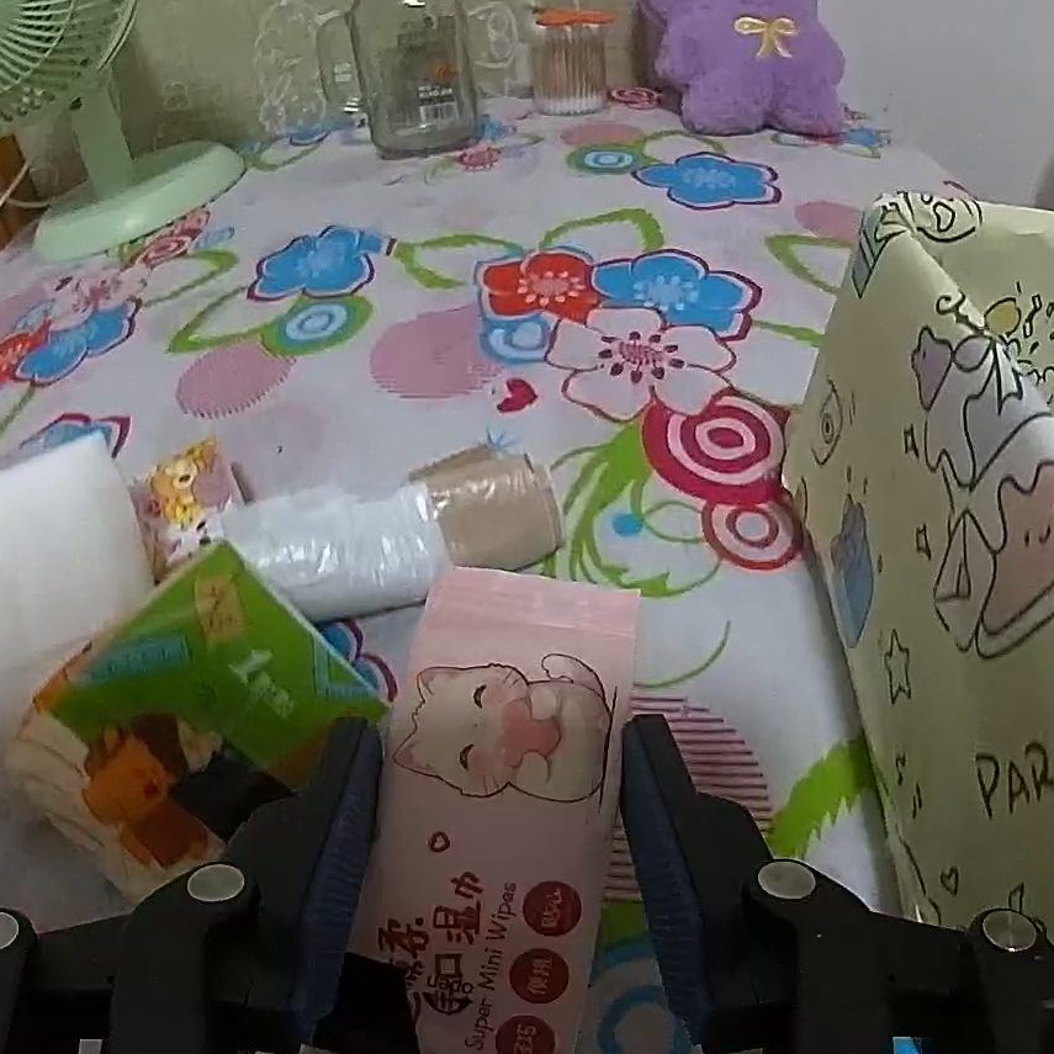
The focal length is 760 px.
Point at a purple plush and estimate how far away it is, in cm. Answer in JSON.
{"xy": [734, 30], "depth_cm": 39.8}
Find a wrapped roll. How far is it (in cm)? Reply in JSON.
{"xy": [407, 529], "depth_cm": 19.3}
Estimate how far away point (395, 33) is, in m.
0.388
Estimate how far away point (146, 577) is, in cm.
17.5
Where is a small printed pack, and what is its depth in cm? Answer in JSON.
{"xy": [191, 492], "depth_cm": 20.9}
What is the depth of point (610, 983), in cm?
13.1
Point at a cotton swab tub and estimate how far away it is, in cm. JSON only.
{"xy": [573, 61], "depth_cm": 46.1}
